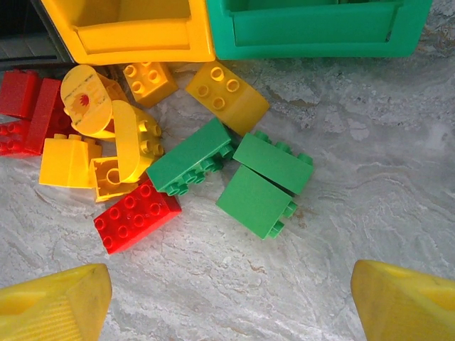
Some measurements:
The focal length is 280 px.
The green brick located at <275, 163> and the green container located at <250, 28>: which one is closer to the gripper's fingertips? the green brick
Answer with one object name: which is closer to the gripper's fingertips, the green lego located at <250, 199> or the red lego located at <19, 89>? the green lego
